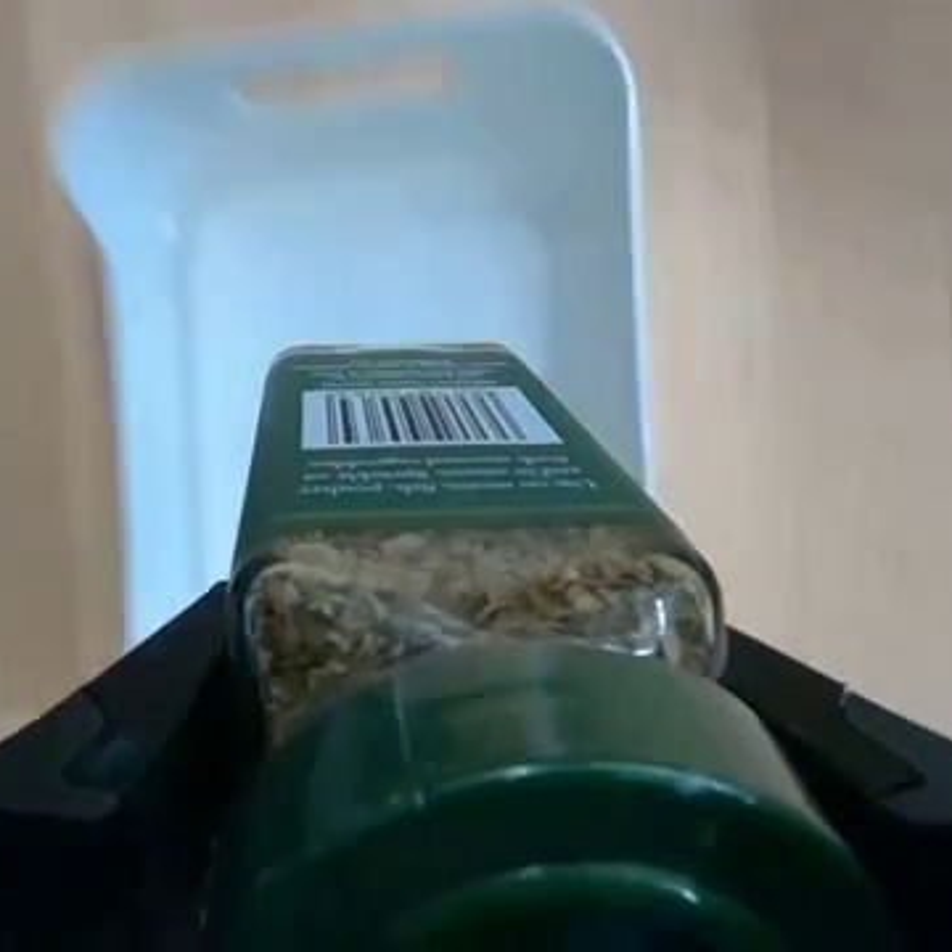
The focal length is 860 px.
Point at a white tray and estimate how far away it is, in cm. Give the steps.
Pixel: (347, 186)
Endpoints: (108, 354), (642, 274)
Apparent size = √((642 - 108)² + (354 - 274)²) = 540 px
Physical size ≈ 17.6 cm
Distance from the camera = focal length · physical size / apparent size = 860 · 17.6 / 540 = 28.0 cm
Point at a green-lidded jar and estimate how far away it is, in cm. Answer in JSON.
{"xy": [524, 794], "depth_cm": 5.5}
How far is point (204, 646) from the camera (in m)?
0.082
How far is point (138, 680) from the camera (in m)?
0.074
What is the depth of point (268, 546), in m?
0.079
